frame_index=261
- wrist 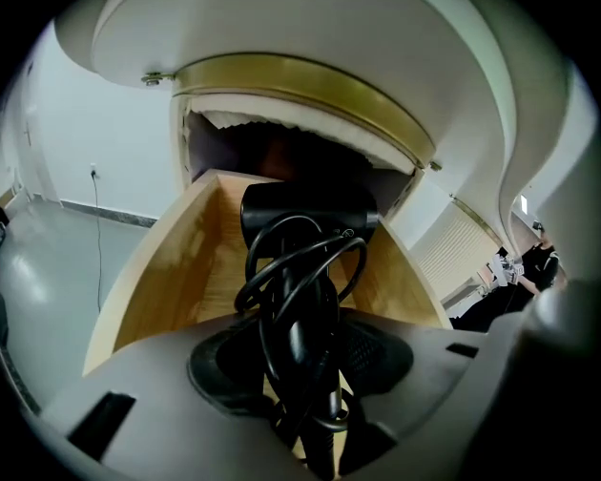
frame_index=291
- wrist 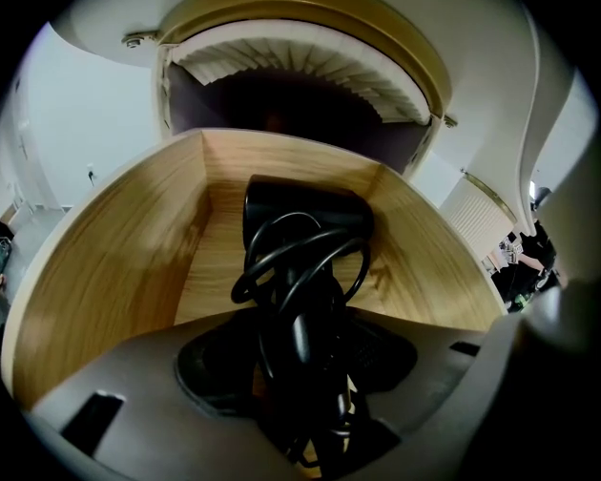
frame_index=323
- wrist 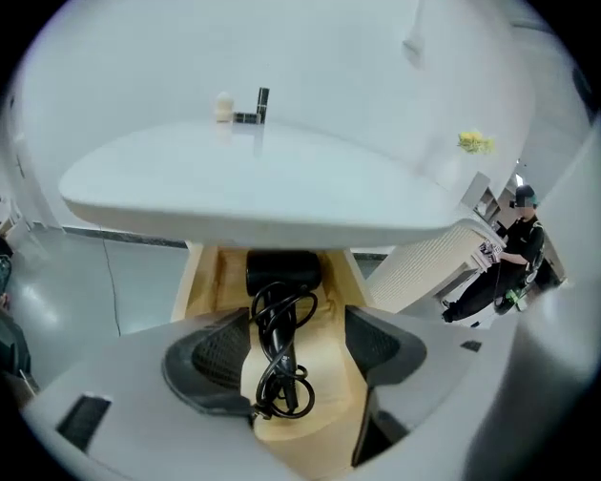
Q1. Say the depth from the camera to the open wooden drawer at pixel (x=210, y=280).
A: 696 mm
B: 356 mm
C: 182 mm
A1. C

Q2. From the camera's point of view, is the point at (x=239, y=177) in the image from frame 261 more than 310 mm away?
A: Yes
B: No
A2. B

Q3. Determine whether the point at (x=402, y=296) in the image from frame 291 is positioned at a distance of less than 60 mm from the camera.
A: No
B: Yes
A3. A

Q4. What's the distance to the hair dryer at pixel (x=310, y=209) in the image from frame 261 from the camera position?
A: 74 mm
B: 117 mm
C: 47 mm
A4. B

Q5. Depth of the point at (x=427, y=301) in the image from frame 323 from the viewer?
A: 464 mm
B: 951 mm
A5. B

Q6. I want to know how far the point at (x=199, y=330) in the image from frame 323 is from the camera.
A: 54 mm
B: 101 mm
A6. A

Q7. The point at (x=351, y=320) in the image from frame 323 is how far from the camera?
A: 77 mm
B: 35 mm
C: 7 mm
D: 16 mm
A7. A

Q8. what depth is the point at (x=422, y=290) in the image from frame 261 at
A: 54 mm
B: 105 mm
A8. B

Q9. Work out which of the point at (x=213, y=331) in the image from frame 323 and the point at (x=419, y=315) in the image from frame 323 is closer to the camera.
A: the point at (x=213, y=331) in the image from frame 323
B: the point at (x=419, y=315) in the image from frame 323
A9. A

